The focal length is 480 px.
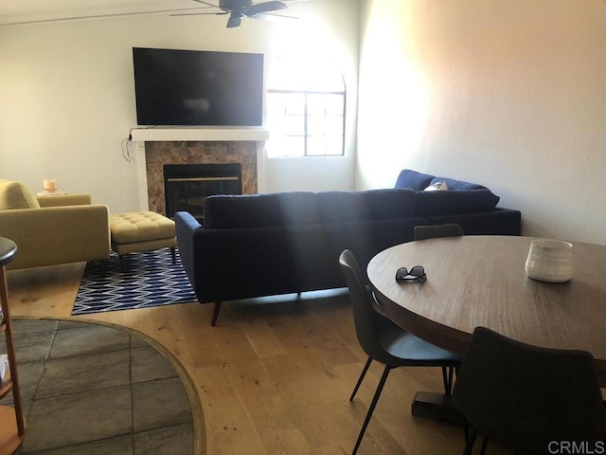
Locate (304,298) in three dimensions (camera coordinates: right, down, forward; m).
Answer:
(0.01, 0.56, 3.80)

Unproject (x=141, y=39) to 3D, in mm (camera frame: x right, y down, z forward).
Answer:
(-2075, -2415, 6211)

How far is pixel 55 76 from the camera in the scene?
5984mm

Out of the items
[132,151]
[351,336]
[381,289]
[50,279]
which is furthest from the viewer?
[132,151]

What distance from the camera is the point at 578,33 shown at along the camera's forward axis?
354cm

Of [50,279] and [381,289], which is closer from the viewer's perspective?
[381,289]

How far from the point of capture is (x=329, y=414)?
7.39 feet

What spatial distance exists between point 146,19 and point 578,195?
5381mm

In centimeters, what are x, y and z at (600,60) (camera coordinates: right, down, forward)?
(209, -117, 338)

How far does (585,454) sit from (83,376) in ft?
7.68

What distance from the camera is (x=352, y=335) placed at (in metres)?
3.13

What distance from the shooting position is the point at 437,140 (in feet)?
17.3

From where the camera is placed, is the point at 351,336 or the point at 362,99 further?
the point at 362,99

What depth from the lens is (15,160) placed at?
238 inches

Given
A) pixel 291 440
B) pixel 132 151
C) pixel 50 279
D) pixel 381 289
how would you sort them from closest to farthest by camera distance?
pixel 381 289 → pixel 291 440 → pixel 50 279 → pixel 132 151

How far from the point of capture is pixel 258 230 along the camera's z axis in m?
3.17

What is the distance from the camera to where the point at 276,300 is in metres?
3.76

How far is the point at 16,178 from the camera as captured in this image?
6094 millimetres

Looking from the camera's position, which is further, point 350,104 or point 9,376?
point 350,104

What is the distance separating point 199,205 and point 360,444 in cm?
518

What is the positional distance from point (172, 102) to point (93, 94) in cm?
98

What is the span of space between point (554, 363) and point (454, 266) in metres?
0.82

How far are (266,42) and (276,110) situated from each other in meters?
0.94
